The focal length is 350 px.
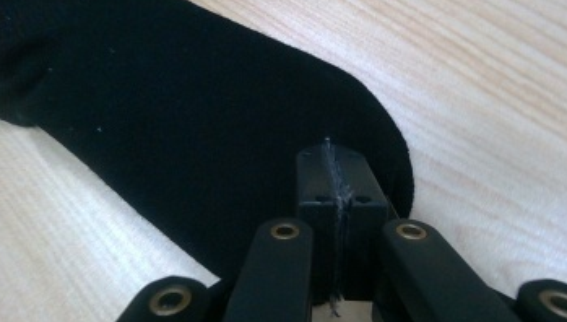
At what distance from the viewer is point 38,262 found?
121 mm

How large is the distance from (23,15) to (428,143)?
0.602ft

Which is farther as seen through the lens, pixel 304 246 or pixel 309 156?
pixel 309 156

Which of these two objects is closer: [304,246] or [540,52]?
[304,246]

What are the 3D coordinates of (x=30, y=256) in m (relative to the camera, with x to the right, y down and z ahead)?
(-0.087, 0.033, 0.123)

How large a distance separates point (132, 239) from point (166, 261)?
20 millimetres

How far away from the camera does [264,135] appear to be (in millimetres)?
108

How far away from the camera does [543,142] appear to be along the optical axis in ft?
0.36

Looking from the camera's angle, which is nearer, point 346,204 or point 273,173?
point 346,204

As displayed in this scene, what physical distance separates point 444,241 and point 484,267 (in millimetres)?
44

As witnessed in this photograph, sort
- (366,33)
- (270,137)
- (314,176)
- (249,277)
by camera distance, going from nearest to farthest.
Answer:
(249,277) < (314,176) < (270,137) < (366,33)

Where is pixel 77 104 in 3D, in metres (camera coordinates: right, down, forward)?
(-0.074, -0.020, 0.129)

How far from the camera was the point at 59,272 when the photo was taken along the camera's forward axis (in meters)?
0.12

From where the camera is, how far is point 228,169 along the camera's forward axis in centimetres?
10.4

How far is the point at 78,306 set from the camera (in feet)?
0.37

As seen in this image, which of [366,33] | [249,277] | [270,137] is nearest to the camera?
[249,277]

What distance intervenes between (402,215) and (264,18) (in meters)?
0.10

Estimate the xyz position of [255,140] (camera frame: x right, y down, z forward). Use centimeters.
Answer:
(-0.8, -0.6, 10.8)

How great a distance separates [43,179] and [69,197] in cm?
1.5

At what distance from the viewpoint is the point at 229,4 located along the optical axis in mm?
155

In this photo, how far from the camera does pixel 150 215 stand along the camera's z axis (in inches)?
4.18

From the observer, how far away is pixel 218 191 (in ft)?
0.33

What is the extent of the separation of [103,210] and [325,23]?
11.0 cm
